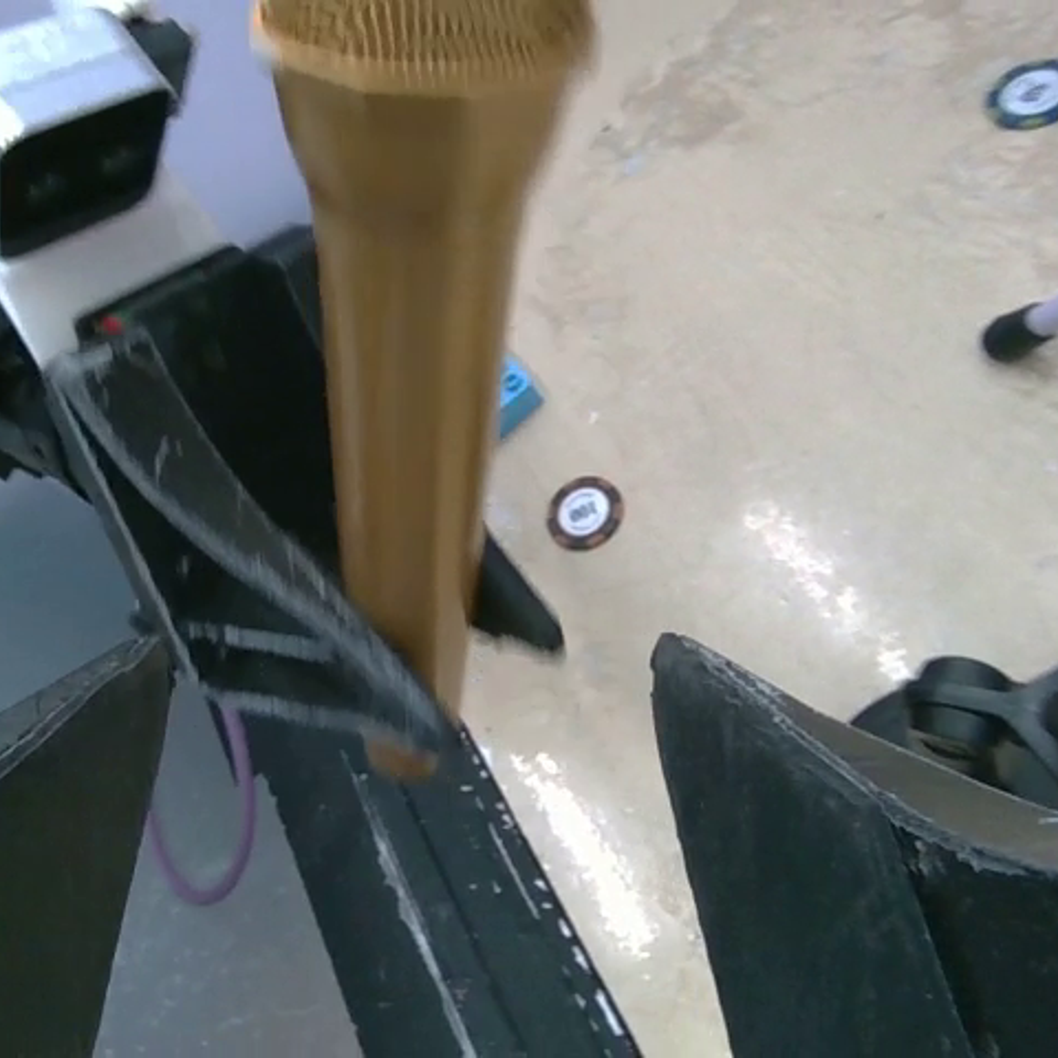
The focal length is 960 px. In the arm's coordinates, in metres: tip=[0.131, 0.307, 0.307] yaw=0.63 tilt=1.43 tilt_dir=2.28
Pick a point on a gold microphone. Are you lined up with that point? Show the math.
Gold microphone: at (424, 82)
Spot straight below the gripper: (796, 983)
Offset right in the image ~ 0.037 m, after correcting for the viewing angle (in raw pixels, the point is left of the landing spot)
Offset up in the image ~ 0.058 m
Image right, in the arm's axes = (cos(yaw), sin(yaw)) = (cos(0.63), sin(0.63)) = (0.808, 0.589)
Image up, in the arm's axes = (-sin(yaw), cos(yaw)) = (-0.589, 0.808)
Move = offset right * image right + offset up * image up = 0.037 * (0.808, 0.589) + 0.058 * (-0.589, 0.808) = (-0.004, 0.069) m
Goal = tip + move = (0.131, 0.307) + (-0.004, 0.069) = (0.127, 0.376) m
Distance to move = sqrt((-0.004)**2 + 0.069**2) = 0.069 m
Lined up (within 0.02 m)? 0.069 >= 0.02, so no
